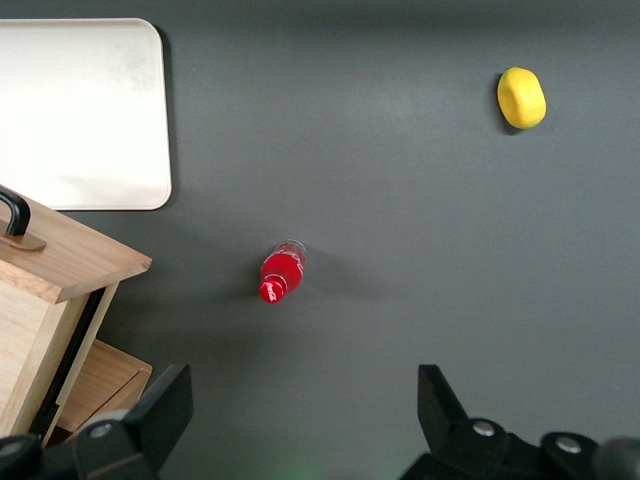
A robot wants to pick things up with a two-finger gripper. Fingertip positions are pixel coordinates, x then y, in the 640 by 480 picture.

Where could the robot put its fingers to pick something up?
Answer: [[487, 99], [551, 103]]

